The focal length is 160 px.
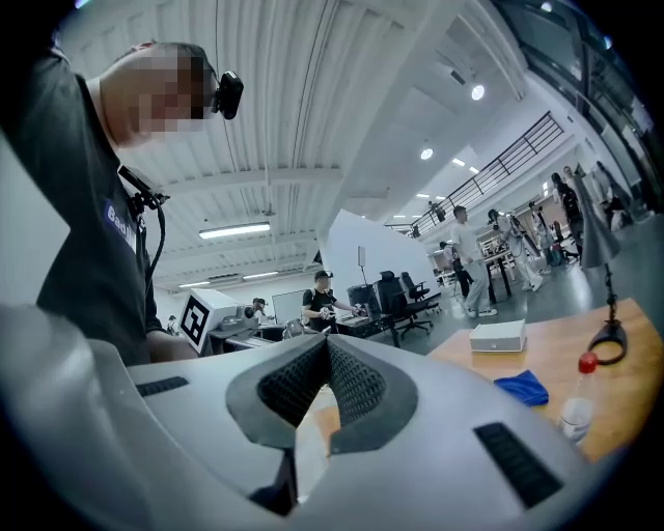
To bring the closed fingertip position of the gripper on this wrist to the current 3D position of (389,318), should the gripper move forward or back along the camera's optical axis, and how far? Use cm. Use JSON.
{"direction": "forward", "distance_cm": 162.8}

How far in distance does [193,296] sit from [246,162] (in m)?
2.114

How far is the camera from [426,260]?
4.128 metres

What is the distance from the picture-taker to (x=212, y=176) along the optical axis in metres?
1.580

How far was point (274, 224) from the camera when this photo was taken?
3109mm

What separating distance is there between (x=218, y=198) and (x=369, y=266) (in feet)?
10.556

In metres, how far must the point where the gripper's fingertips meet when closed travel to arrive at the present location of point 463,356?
0.858

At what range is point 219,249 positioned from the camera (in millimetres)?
3223

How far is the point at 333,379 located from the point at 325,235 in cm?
352.4

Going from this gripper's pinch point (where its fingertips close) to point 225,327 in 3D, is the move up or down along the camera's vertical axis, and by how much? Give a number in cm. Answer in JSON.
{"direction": "down", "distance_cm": 3.0}

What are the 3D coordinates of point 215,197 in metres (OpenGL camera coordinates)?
(-1.746, 0.977, -1.948)

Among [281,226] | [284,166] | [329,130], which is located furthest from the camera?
[281,226]

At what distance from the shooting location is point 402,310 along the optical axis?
229.7 cm

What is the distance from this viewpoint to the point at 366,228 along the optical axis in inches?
151.09

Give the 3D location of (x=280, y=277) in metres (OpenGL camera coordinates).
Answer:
(-1.543, -0.457, -4.628)

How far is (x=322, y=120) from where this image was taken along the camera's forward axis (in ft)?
4.437

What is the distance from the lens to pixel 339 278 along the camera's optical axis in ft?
10.837

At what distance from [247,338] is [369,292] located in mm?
3187

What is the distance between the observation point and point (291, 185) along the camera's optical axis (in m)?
2.193

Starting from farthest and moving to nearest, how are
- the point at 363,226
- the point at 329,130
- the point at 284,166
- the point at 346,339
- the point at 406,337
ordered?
the point at 363,226 → the point at 406,337 → the point at 284,166 → the point at 329,130 → the point at 346,339

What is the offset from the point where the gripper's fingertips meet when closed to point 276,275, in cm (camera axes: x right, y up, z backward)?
(-166.1, -34.1, -450.4)

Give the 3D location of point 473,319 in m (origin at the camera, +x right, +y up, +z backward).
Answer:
(1.983, -0.804, -1.672)

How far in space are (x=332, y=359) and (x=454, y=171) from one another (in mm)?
6378

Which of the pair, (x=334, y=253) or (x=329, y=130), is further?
(x=334, y=253)

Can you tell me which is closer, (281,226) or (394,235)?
(281,226)

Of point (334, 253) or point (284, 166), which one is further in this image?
point (334, 253)

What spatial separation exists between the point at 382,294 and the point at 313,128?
9.038 ft
